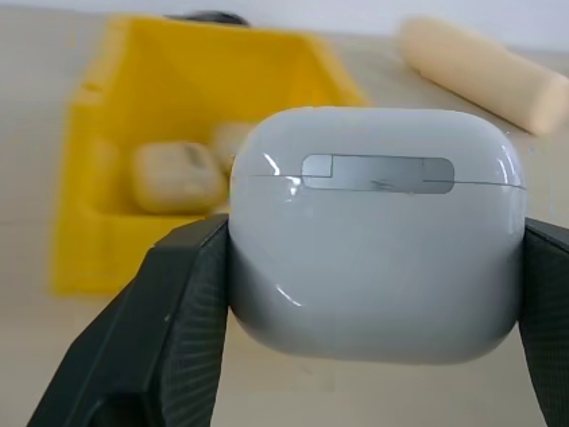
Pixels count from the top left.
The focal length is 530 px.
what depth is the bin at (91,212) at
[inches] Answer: 7.7 inches
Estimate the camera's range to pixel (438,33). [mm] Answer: 549 millimeters
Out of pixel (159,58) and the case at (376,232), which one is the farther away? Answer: pixel (159,58)
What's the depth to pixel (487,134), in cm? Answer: 8.7 centimeters
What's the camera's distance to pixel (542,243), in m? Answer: 0.083 meters
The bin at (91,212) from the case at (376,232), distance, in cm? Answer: 13.9 centimeters
